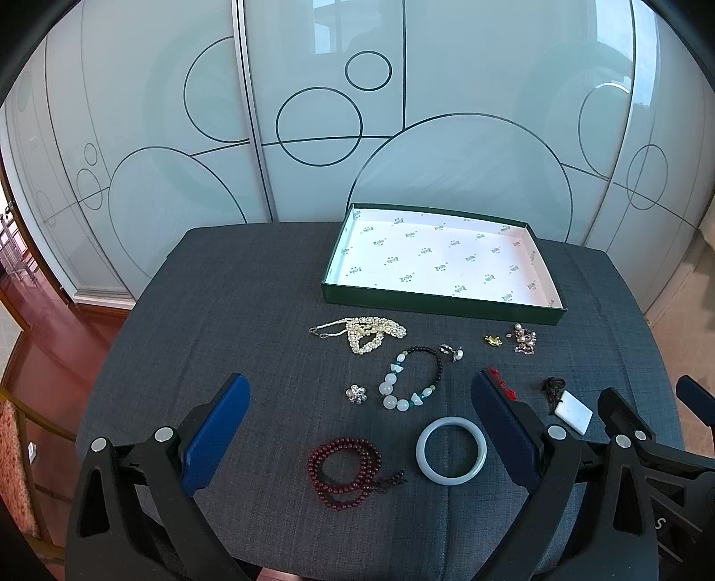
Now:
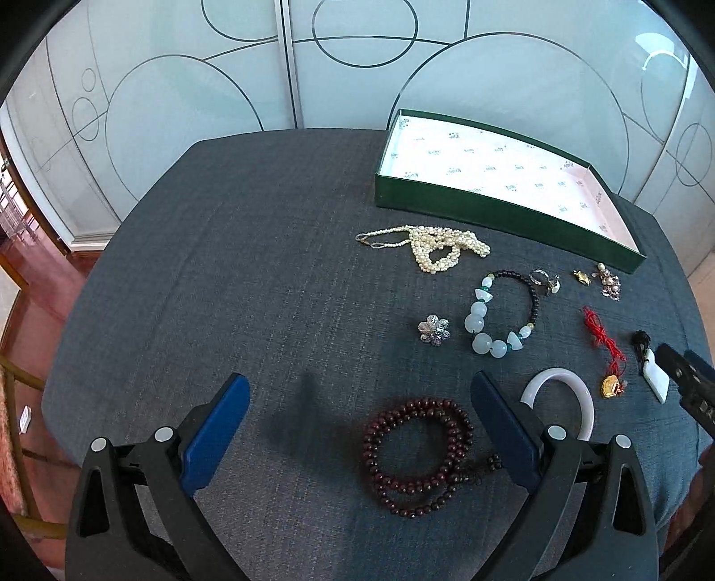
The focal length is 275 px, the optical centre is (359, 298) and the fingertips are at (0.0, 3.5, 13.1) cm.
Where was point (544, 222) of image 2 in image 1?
[457, 303]
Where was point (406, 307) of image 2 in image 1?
[340, 379]
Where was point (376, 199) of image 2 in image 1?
[324, 298]
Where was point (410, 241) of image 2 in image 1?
[347, 330]
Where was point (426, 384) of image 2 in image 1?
[350, 429]
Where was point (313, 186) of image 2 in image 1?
[283, 286]
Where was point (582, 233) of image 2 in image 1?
[492, 305]
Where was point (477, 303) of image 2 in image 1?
[389, 374]
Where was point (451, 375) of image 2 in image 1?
[367, 423]
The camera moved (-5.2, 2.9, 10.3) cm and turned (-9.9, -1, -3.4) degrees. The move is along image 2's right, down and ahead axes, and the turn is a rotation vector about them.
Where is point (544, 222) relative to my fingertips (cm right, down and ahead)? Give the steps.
Same point in image 1: (457, 303)
Lens distortion: too large to triangulate
Depth ≈ 20.7 cm
Right of the camera ≈ 17.2 cm
Down from the camera ≈ -7.1 cm
From the fingertips = (right, down, depth) - fingertips = (17.2, -7.1, 20.7) - (0.0, 3.5, 13.1) = (17.2, -10.6, 7.6) cm
Would the fingertips close on that exact spot? no
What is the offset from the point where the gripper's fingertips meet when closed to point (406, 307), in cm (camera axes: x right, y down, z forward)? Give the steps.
Same point in image 1: (340, 379)
Lens distortion: small
Without the rotation = (340, 379) rotated by (9.9, 1, 3.4) degrees = (342, 328)
Shift in x = 342 - 406 = -64 px
Pixels from centre = 342 - 359 = -17 px
Depth = (focal length × move right - pixels from centre × move ahead) / shift = (275 × (-5.2) - (-17) × 10.3) / (-64) = (-1430 - (-175.1)) / (-64) = -1254.9 / (-64) = 19.6 cm
Right of the camera = (x - centre x) × depth / focal length = (406 - 359) × 19.6 / 275 = 3.3 cm
Down from the camera = (y - centre y) × depth / focal length = (307 - 298) × 19.6 / 275 = 0.6 cm
From the fingertips = (right, down, depth) - fingertips = (3.3, 0.6, 19.6) - (0.0, 3.5, 13.1) = (3.3, -2.9, 6.5) cm
Would the fingertips close on that exact spot? no
